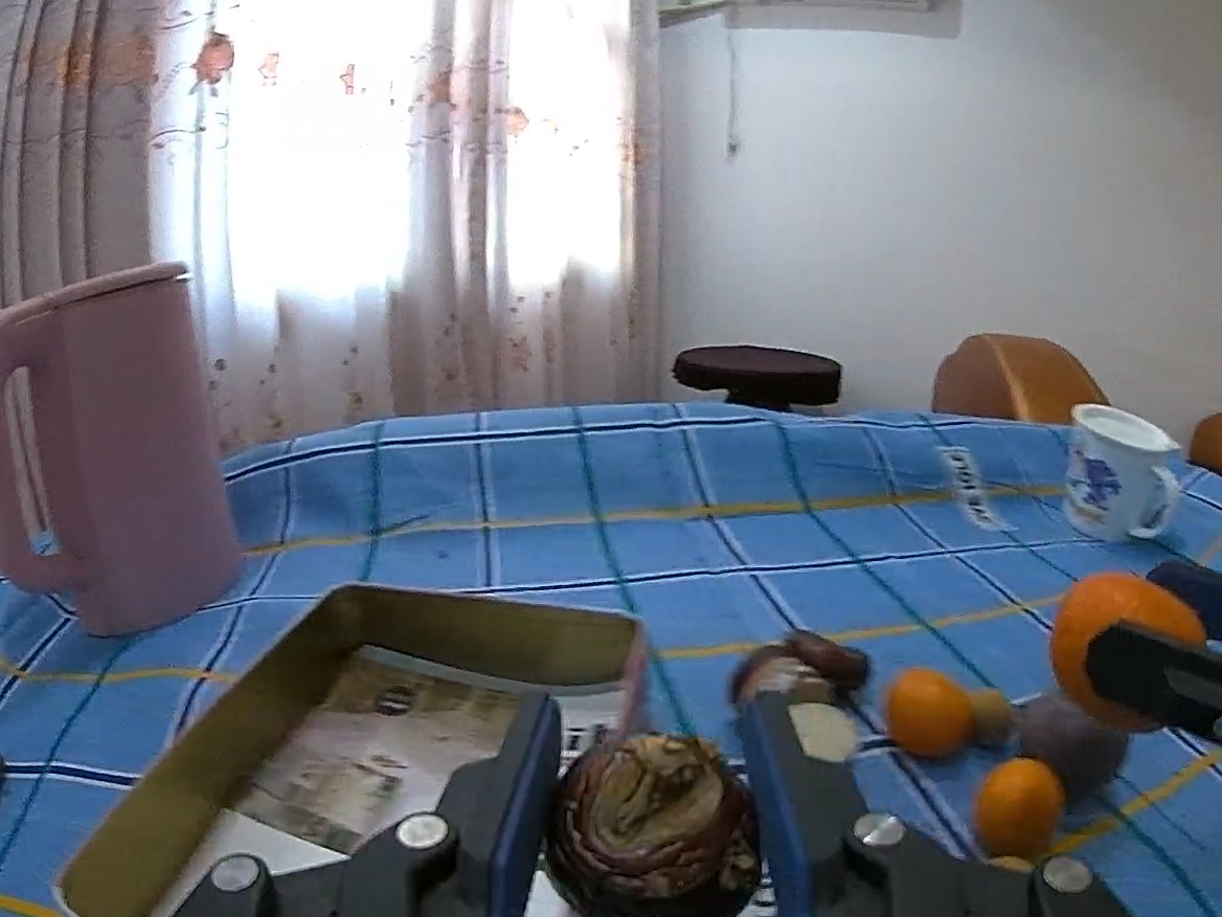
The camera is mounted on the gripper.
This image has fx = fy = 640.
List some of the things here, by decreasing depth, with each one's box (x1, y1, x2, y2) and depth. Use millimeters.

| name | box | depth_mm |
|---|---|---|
| dark brown stool | [673, 345, 841, 411] | 2056 |
| brown leather chair | [932, 334, 1108, 424] | 1402 |
| white blue mug | [1064, 404, 1180, 540] | 422 |
| purple round fruit | [1014, 692, 1130, 803] | 195 |

